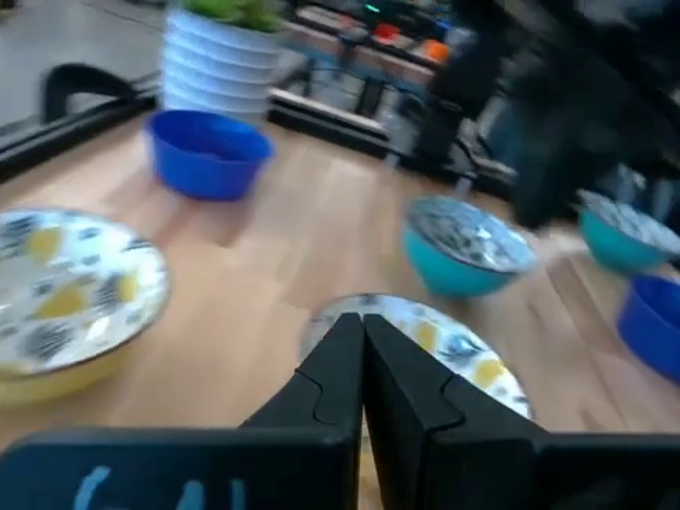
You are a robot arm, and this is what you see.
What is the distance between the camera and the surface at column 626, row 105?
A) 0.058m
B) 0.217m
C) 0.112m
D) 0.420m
B
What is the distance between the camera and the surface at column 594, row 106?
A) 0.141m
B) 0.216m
B
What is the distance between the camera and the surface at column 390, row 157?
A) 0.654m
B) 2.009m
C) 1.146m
A
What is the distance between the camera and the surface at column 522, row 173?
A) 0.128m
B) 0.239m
B
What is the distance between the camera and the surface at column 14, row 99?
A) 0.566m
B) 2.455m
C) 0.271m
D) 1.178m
B
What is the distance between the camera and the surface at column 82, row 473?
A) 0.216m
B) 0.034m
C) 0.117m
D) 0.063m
B
